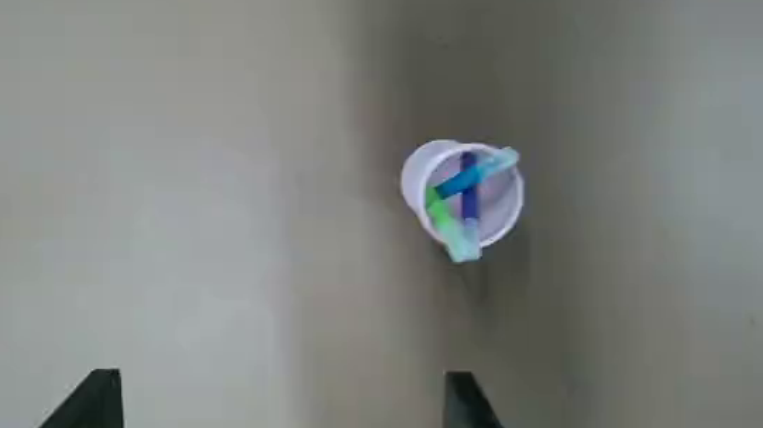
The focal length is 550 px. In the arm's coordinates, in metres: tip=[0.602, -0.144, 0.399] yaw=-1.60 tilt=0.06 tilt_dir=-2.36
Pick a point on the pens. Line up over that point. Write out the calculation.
Pens: pixel (470, 196)
Going straight down, the gripper lands at: (297, 186)
Gap right in the image ≈ 0.157 m
Gap up in the image ≈ -0.002 m
Image right, in the arm's axes = (cos(yaw), sin(yaw)) = (cos(-1.60), sin(-1.60)) = (-0.029, -1.000)
Image up, in the arm's axes = (-sin(yaw), cos(yaw)) = (1.000, -0.029)
Move = gap right × image right + gap up × image up = 0.157 × (-0.029, -1.000) + (-0.002) × (1.000, -0.029) = (-0.007, -0.157) m
New position = tip + move = (0.602, -0.144) + (-0.007, -0.157) = (0.595, -0.301) m
Length of the move = √((-0.007)² + (-0.157)²) = 0.157 m
Lined up already (within 0.02 m)? 0.157 ≥ 0.02, so no
